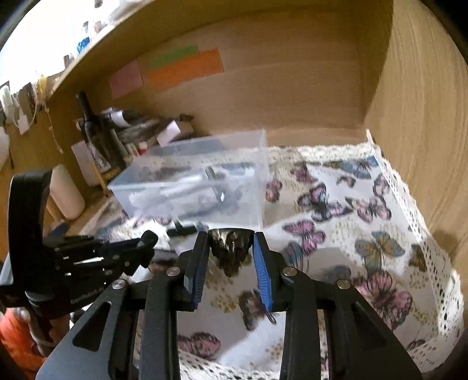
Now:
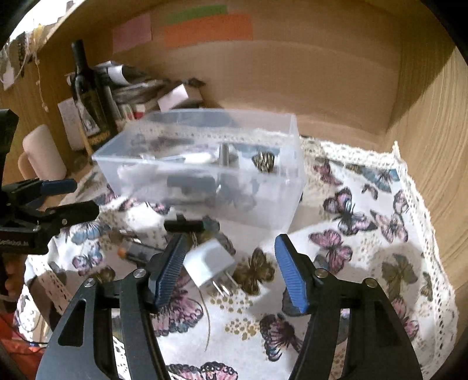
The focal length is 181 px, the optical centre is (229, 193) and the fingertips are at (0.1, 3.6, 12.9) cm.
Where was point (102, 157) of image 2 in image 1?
[116, 186]
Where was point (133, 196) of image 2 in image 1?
[143, 215]
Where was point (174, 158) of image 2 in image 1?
[174, 181]
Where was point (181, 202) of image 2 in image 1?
[181, 214]
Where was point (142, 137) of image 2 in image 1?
[147, 169]
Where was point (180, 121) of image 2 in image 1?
[177, 152]
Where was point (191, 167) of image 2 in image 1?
[187, 186]
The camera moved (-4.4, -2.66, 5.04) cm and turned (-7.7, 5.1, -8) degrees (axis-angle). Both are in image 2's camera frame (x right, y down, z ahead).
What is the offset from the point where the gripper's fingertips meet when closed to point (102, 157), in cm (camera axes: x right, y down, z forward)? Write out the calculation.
Same point in image 1: (116, 186)
Lens distortion: too large to triangulate
Depth ≈ 18.3 cm
Right of the camera ≈ -16.0 cm
Down from the camera ≈ -4.5 cm
From the fingertips = (right, down, depth) - fingertips = (-16.0, -4.5, 18.3) - (0.1, 3.6, 12.9) = (-16.1, -8.1, 5.4) cm
Is that point where the fingertips would close? no
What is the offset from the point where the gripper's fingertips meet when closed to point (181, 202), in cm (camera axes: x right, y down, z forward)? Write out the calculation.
Same point in image 1: (181, 214)
Lens distortion: small
With the camera's turn undone = (181, 214) rotated by (7.7, -5.1, 8) degrees = (163, 182)
Shift in y = 182 - 202 = -20 px
Pixels from centre = 182 - 193 = -11 px
Depth = (focal length * move down - pixels from centre * move ahead) / shift = (181 * (-2.66) - (-11) * 5.04) / (-20) = (-481.46 - (-55.44)) / (-20) = -426.02 / (-20) = 21.3 cm
Right of the camera ≈ -5.8 cm
Down from the camera ≈ 1.0 cm
From the fingertips = (right, down, depth) - fingertips = (-5.8, 1.0, 21.3) - (0.1, 3.6, 12.9) = (-5.9, -2.6, 8.4) cm
Is that point where the fingertips would close? no
